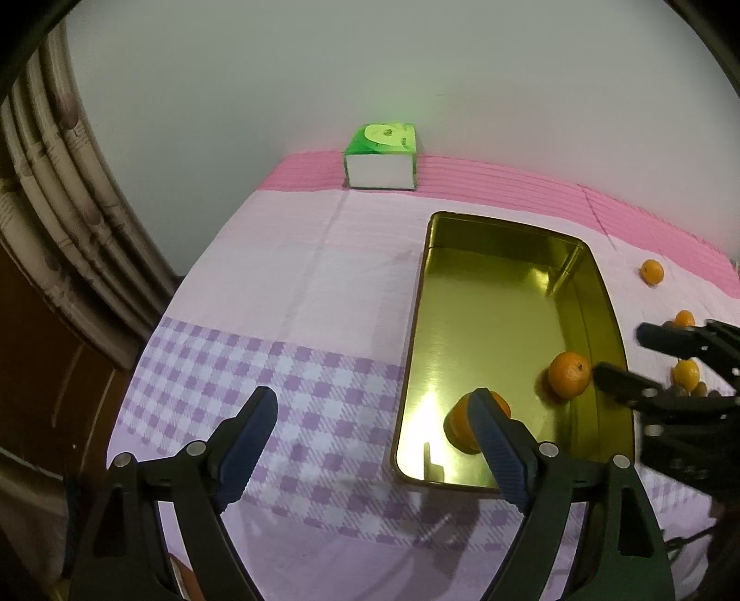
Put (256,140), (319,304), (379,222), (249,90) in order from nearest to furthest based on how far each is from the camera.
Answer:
(319,304)
(379,222)
(249,90)
(256,140)

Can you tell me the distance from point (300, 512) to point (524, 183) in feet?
1.679

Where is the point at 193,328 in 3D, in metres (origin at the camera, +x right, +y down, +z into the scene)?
(-0.185, 0.016, 0.257)

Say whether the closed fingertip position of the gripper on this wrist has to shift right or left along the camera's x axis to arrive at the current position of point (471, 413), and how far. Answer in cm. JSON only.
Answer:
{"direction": "right", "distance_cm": 4.1}

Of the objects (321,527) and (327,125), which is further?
(327,125)

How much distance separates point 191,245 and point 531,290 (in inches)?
36.19

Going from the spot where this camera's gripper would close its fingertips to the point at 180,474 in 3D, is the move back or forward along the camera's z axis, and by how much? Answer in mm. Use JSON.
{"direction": "back", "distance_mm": 75}

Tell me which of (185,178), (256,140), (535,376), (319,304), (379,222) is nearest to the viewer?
(535,376)

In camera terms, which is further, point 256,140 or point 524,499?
point 256,140

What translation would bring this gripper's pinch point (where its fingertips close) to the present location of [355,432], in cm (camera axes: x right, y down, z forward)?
(-1.1, 5.1, 6.4)

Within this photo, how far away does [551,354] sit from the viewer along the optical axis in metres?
0.217

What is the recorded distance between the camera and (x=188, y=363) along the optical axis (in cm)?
23.4

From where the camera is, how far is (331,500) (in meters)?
0.166

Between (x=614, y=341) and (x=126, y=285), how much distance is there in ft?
3.888

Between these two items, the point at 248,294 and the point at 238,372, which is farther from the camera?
the point at 248,294

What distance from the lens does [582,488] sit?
5.2 centimetres

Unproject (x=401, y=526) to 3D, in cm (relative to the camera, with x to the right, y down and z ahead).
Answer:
(2.1, 14.5, 15.3)

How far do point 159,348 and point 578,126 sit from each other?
2.234 ft

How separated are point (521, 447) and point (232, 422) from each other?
0.301 feet

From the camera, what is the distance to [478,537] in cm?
14.1

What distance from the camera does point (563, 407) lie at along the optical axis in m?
0.187

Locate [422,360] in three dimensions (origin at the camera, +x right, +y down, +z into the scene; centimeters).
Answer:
(4.2, 3.8, 22.4)

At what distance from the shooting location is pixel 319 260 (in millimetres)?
297

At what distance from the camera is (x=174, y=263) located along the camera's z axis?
2.865ft

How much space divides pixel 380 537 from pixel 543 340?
211mm

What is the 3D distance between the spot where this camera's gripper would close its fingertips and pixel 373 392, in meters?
0.085

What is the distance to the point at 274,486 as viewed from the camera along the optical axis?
17.2cm
